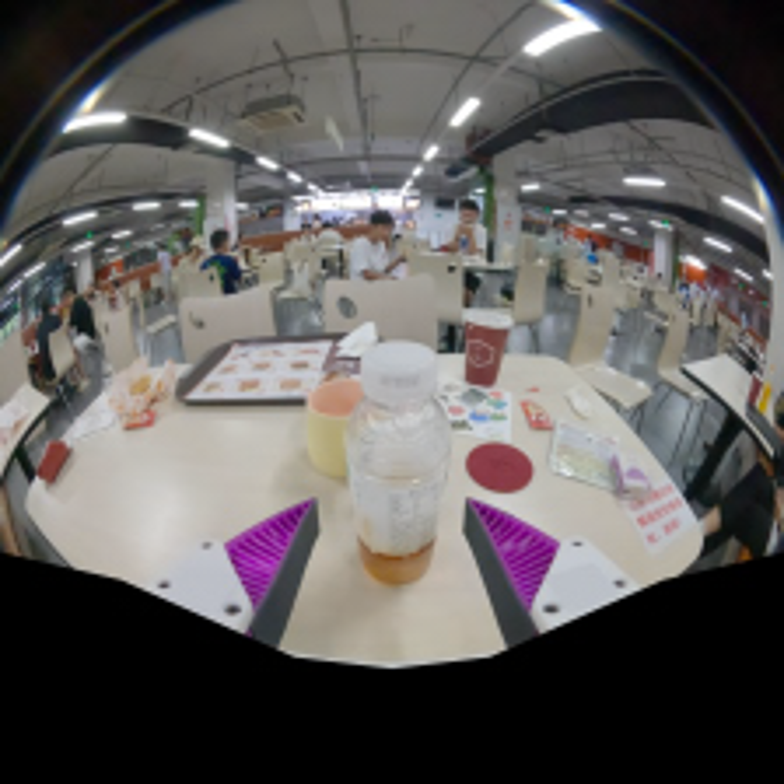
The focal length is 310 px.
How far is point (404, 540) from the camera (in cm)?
19.1
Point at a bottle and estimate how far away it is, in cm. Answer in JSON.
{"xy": [397, 439], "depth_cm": 15.9}
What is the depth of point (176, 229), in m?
5.542
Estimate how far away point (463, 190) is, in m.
6.714
